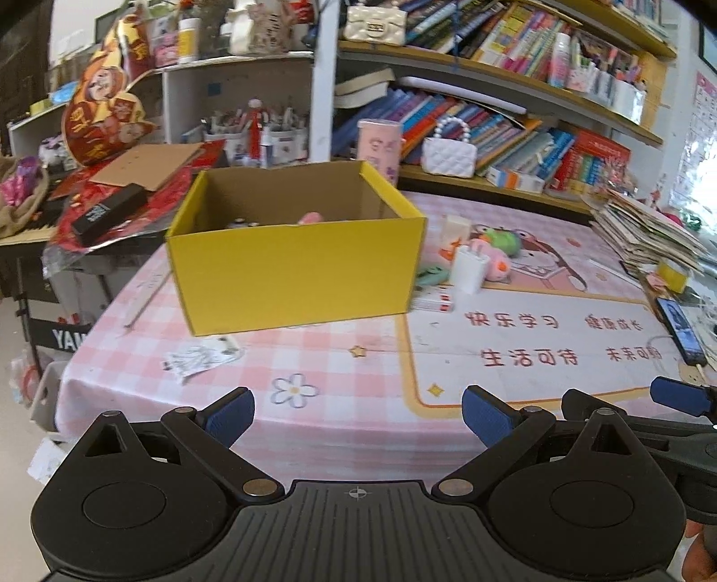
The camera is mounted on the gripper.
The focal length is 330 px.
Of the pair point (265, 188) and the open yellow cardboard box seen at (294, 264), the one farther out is point (265, 188).
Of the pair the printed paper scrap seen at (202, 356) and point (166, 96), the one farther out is point (166, 96).
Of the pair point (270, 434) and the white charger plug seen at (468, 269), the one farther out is the white charger plug seen at (468, 269).
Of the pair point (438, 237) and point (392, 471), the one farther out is point (438, 237).
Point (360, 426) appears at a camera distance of 0.269 m.
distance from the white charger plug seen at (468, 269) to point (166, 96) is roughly 0.836 m
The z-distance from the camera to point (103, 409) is 0.274 m.
